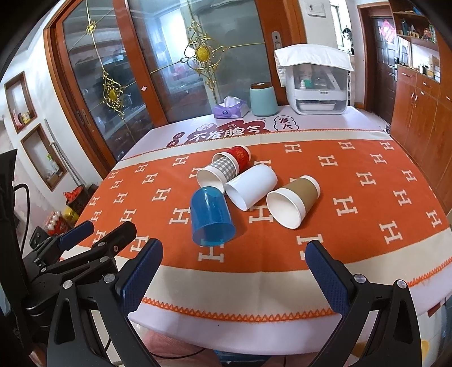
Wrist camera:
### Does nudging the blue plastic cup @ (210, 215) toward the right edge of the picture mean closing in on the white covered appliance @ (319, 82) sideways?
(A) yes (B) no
A

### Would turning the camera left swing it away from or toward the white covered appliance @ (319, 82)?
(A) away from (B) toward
A

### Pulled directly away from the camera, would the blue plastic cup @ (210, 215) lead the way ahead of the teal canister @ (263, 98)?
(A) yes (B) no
B

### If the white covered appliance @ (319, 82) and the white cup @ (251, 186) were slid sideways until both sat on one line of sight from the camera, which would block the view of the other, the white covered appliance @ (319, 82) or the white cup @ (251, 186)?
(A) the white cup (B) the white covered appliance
A

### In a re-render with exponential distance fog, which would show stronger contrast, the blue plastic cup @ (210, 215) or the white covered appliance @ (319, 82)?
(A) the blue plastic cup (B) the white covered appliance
A

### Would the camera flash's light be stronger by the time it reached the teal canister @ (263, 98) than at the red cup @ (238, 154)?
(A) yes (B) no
B

